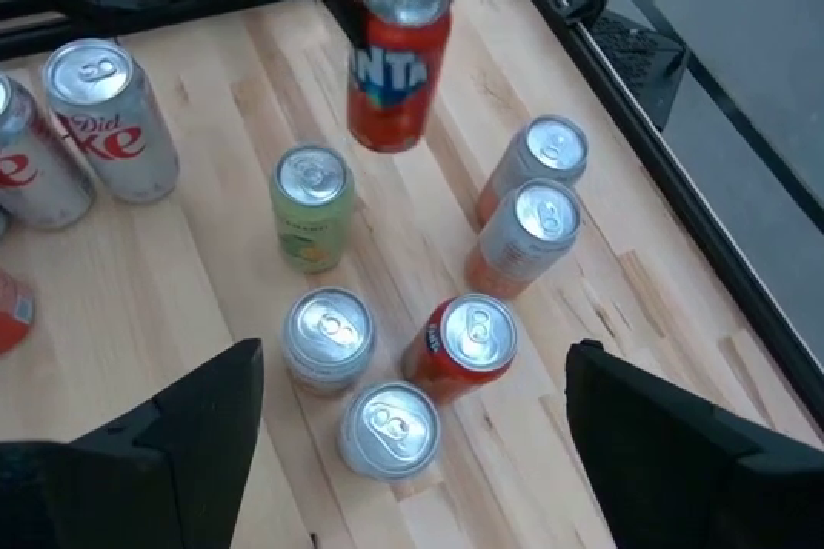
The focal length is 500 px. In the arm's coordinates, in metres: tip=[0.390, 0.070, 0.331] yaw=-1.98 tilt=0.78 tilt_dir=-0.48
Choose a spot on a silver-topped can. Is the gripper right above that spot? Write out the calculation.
Silver-topped can: at (391, 423)
Going straight down, the gripper lands at: (367, 448)
Error right in the image ≈ 0.015 m
Error up in the image ≈ 0.015 m
Image right, in the arm's axes = (cos(yaw), sin(yaw)) = (cos(-1.98), sin(-1.98)) = (-0.398, -0.917)
Image up, in the arm's axes = (-sin(yaw), cos(yaw)) = (0.917, -0.398)
Move = error right × image right + error up × image up = 0.015 × (-0.398, -0.917) + 0.015 × (0.917, -0.398) = (0.008, -0.020) m
New position = tip + move = (0.390, 0.070) + (0.008, -0.020) = (0.398, 0.050) m
Distance to move = √(0.008² + (-0.020)²) = 0.022 m
Lined up (within 0.02 m)? 0.022 ≥ 0.02, so no
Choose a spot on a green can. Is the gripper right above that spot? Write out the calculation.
Green can: at (312, 189)
Going straight down, the gripper lands at: (367, 448)
Error right in the image ≈ -0.043 m
Error up in the image ≈ 0.181 m
Image right, in the arm's axes = (cos(yaw), sin(yaw)) = (cos(-1.98), sin(-1.98)) = (-0.398, -0.917)
Image up, in the arm's axes = (-sin(yaw), cos(yaw)) = (0.917, -0.398)
Move = error right × image right + error up × image up = -0.043 × (-0.398, -0.917) + 0.181 × (0.917, -0.398) = (0.183, -0.033) m
New position = tip + move = (0.390, 0.070) + (0.183, -0.033) = (0.573, 0.037) m
Distance to move = √(0.183² + (-0.033)²) = 0.186 m
Lined up (within 0.02 m)? 0.186 ≥ 0.02, so no
